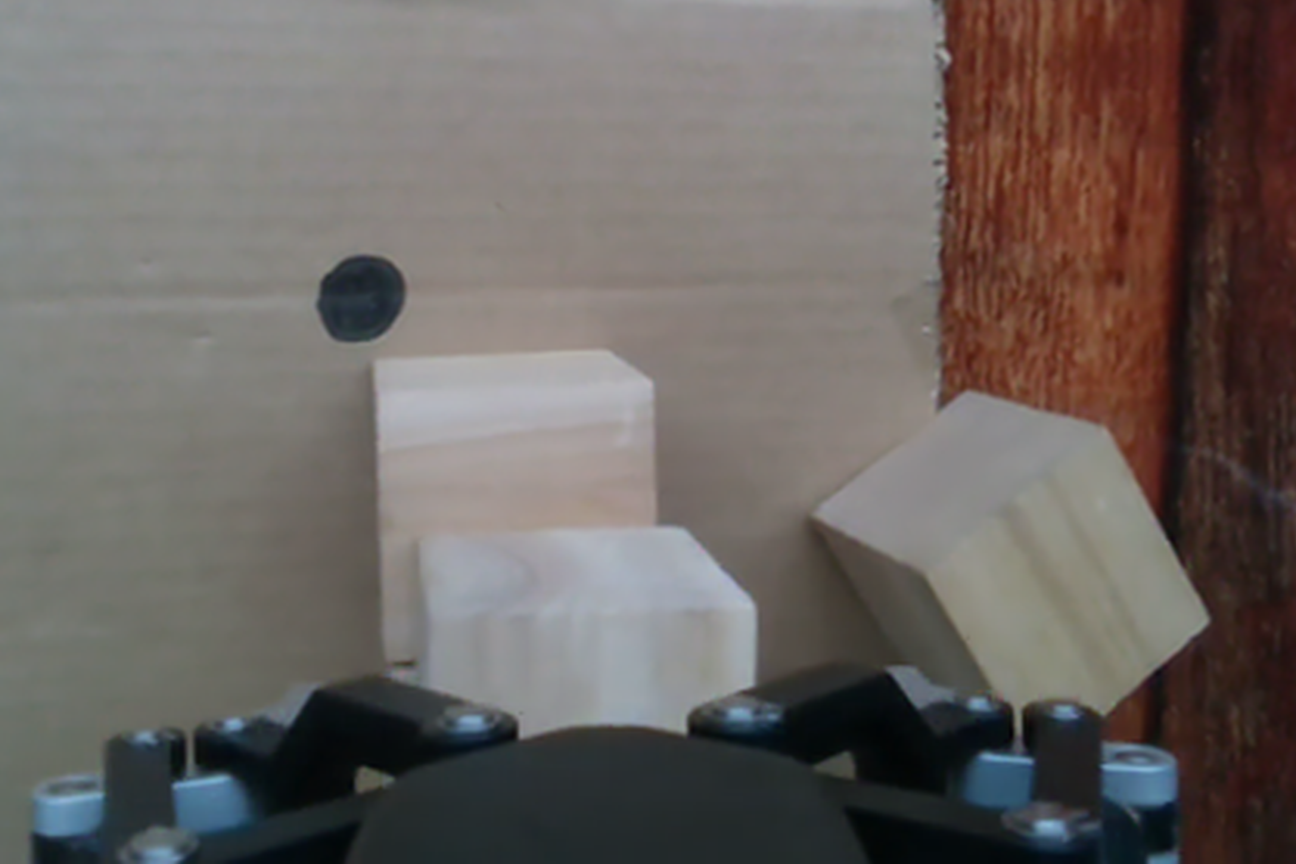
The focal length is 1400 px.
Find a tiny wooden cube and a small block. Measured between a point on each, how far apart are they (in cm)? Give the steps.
Tiny wooden cube: at (996, 536), depth ≈ 32.8 cm
Small block: at (511, 430), depth ≈ 30.3 cm
Gap across the image ≈ 11.4 cm
Depth gap = 32.8 − 30.3 = 2.5 cm
Distance = √(gap across the image² + depth gap²) = √(11.4² + 2.5²) = 11.7 cm
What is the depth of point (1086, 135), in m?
0.395
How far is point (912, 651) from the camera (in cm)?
37.3
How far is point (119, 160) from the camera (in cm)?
34.1
